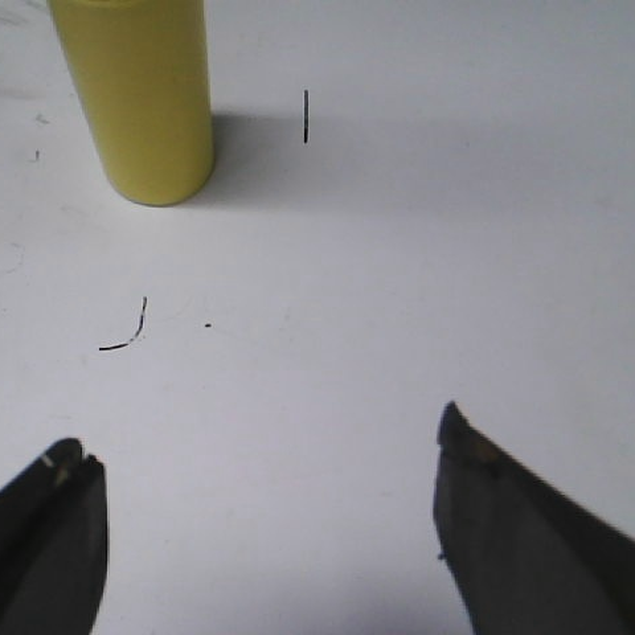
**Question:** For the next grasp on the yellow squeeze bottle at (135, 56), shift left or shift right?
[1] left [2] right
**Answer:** 1

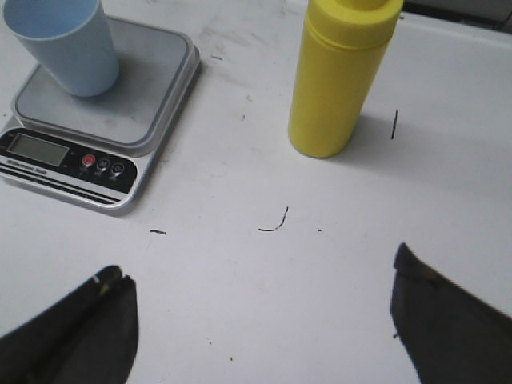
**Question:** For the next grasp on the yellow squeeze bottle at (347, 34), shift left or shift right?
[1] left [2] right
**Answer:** 2

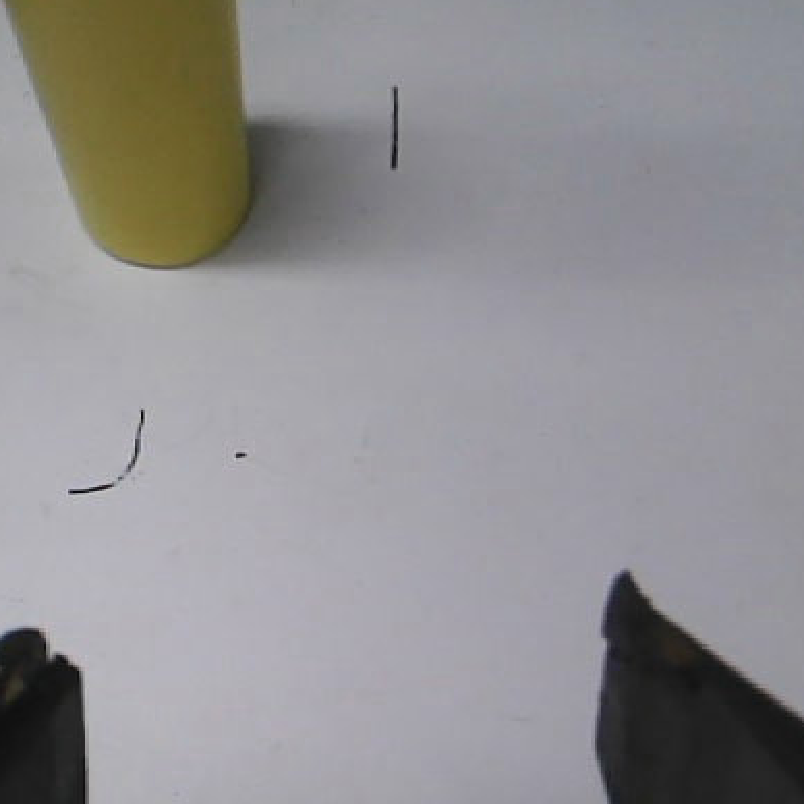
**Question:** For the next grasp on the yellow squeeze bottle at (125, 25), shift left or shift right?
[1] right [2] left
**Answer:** 2

